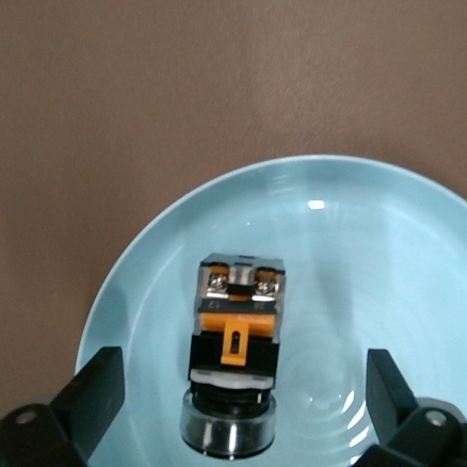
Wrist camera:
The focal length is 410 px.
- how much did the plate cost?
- i can't tell the plate's price from a photo.
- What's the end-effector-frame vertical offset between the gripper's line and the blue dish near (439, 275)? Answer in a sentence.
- That's 37 mm up, gripper frame.
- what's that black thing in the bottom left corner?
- a gripper finger
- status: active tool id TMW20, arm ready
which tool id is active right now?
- the active tool id is TMW20.
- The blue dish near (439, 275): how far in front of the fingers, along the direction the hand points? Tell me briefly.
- About 6 mm along the axis.
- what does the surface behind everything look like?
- a plain brown surface
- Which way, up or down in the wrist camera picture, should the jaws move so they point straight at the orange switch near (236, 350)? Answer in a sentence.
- Camera frame says up.
